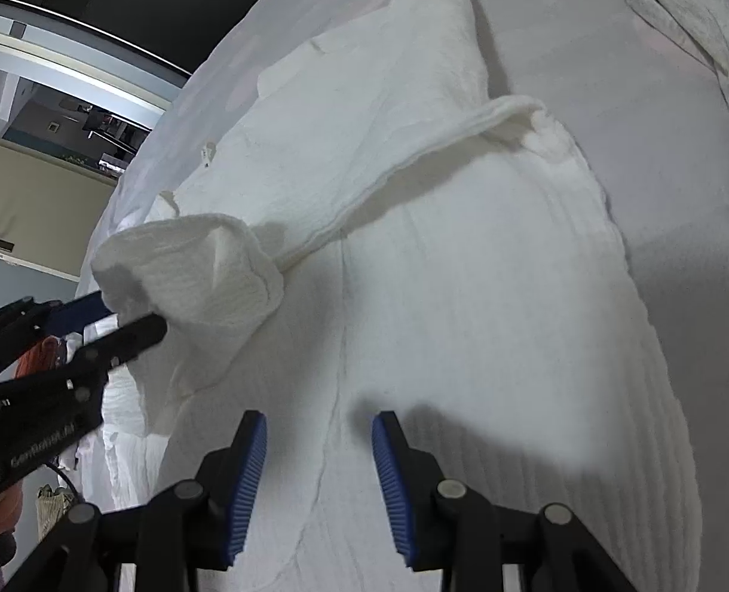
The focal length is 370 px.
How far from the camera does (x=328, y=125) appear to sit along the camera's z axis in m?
0.21

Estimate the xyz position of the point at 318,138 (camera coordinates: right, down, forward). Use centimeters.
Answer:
(-2.7, -10.0, 21.5)

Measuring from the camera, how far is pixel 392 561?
11.8 cm

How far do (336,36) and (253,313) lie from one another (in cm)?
24.2

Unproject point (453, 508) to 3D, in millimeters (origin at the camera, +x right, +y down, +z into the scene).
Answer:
(21, 46, 70)

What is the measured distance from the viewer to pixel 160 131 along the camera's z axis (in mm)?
686

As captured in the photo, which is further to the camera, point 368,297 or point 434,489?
point 368,297

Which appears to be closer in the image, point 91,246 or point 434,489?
point 434,489

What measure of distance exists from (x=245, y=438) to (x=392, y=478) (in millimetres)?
45

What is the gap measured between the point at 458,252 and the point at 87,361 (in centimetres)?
16.4

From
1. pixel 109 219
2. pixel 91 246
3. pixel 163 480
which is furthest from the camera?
pixel 91 246

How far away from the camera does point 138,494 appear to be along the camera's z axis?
0.856ft

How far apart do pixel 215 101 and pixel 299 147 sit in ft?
1.09

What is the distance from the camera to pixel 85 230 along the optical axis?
155.7 centimetres

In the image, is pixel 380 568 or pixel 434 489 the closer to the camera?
pixel 434 489

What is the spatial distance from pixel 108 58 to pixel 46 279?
45.97 inches

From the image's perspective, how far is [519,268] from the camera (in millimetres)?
124

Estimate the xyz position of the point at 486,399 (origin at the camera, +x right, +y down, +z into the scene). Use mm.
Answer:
(43, 35, 119)

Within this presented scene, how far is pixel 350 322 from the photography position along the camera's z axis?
16.8cm

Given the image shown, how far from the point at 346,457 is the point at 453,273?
8.9 cm

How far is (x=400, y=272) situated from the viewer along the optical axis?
158mm

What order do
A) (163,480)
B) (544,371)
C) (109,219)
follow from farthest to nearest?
1. (109,219)
2. (163,480)
3. (544,371)

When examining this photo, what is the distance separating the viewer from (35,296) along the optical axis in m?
1.29
